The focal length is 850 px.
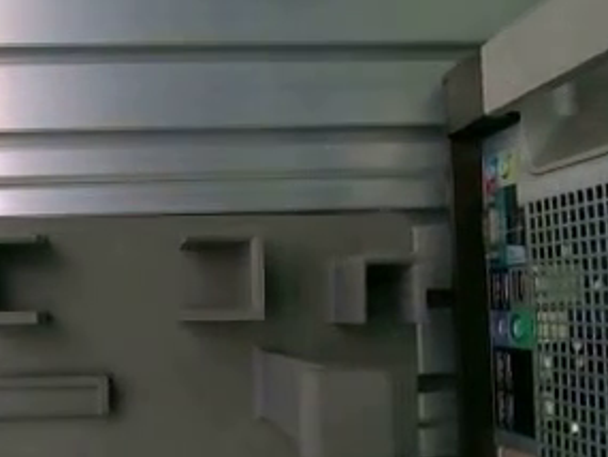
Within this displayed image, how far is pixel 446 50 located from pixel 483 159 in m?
0.06

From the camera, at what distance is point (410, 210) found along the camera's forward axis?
1.369 ft

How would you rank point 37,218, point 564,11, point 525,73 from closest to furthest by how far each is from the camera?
point 564,11, point 525,73, point 37,218

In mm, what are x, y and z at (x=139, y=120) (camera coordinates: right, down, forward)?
(-77, -50, 393)

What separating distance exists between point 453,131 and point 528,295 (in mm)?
83

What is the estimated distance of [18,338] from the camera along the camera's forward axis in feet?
1.20

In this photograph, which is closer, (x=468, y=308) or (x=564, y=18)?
(x=564, y=18)

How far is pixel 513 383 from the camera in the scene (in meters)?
0.38

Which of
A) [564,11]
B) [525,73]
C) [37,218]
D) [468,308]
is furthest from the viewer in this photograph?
[468,308]

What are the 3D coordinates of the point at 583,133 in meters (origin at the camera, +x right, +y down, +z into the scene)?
(0.100, -0.034, 0.327)

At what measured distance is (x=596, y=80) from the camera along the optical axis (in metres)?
0.31

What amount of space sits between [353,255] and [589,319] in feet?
0.38

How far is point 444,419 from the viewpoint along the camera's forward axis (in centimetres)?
41.1

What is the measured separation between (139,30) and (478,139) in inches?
6.49

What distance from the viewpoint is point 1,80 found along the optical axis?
15.00 inches

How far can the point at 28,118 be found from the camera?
38.2 cm

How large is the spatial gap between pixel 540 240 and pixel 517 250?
0.060 ft

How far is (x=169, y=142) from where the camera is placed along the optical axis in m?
0.40

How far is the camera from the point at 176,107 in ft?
1.30

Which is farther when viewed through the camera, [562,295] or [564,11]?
[562,295]

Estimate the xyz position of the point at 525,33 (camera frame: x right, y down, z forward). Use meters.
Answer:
(0.081, -0.072, 0.332)

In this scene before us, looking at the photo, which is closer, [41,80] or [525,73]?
[525,73]

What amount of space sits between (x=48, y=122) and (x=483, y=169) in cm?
20.1
